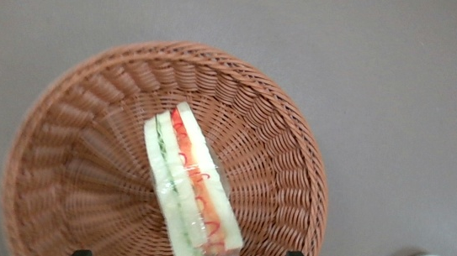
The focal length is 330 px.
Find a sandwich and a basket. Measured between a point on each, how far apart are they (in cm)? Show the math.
Sandwich: pixel (191, 194), depth ~ 24.0 cm
Basket: pixel (54, 197), depth ~ 32.2 cm
Gap across the image ~ 14.3 cm
Depth gap = 32.2 - 24.0 = 8.2 cm
Total distance = sqrt(gap across the image**2 + depth gap**2) = sqrt(14.3**2 + 8.2**2) = 16.5 cm
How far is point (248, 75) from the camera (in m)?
0.286
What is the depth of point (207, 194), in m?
0.238
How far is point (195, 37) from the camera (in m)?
0.335
